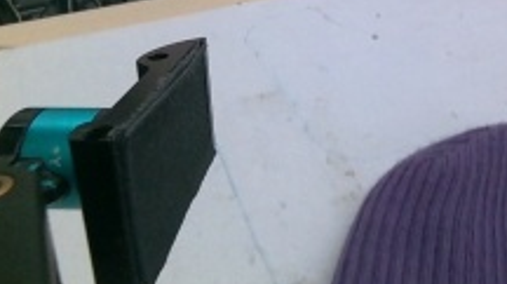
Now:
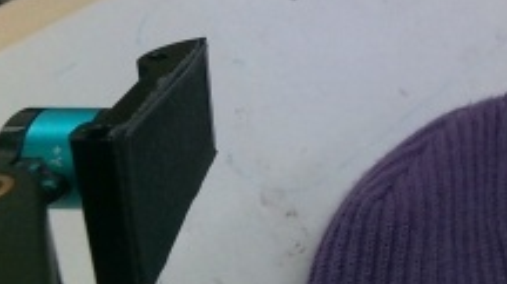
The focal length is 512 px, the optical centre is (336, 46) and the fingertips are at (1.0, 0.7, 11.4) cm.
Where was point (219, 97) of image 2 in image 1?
[303, 89]
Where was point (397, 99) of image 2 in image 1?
[449, 118]
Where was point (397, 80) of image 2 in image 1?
[451, 106]
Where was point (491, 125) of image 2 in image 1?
out of view
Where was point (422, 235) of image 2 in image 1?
[455, 206]
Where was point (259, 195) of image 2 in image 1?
[325, 157]
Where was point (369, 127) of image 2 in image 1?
[422, 132]
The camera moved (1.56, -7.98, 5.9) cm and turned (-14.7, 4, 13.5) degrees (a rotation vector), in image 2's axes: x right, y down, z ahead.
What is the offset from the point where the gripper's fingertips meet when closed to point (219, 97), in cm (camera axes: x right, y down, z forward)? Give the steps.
Same point in image 1: (303, 89)
Lens distortion: small
With the camera's turn undone = (303, 89) rotated by (14.7, -4, -13.5) degrees = (262, -31)
Parallax in y = -31 - 97 = -128 px
Pixels from centre = -31 - 46 = -77 px
Depth = (focal length * move down - pixels from centre * move ahead) / parallax = (512 * (-7.98) - (-77) * 5.9) / (-128) = (-4085.76 - (-454.3)) / (-128) = -3631.46 / (-128) = 28.4 cm
Right of the camera = (x - centre x) * depth / focal length = (219 - 336) * 28.4 / 512 = -6.5 cm
Down from the camera = (y - centre y) * depth / focal length = (97 - 46) * 28.4 / 512 = 2.8 cm
Offset = (right, down, depth) - fingertips = (-6.5, 2.8, 28.4) - (1.0, 0.7, 11.4) = (-7.5, 2.1, 17.0) cm
Would closing now pinch that exact spot? no
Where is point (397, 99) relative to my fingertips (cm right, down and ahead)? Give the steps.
Same point in image 1: (449, 118)
Lens distortion: small
With the camera's turn undone = (449, 118) rotated by (14.7, -4, -13.5) degrees = (411, -37)
Parallax in y = -37 - 99 = -136 px
Pixels from centre = -37 - 46 = -83 px
Depth = (focal length * move down - pixels from centre * move ahead) / parallax = (512 * (-7.98) - (-83) * 5.9) / (-136) = (-4085.76 - (-489.7)) / (-136) = -3596.06 / (-136) = 26.4 cm
Right of the camera = (x - centre x) * depth / focal length = (397 - 336) * 26.4 / 512 = 3.1 cm
Down from the camera = (y - centre y) * depth / focal length = (99 - 46) * 26.4 / 512 = 2.7 cm
Offset = (right, down, depth) - fingertips = (3.1, 2.7, 26.4) - (1.0, 0.7, 11.4) = (2.1, 2.0, 15.0) cm
Would closing now pinch that exact spot? no
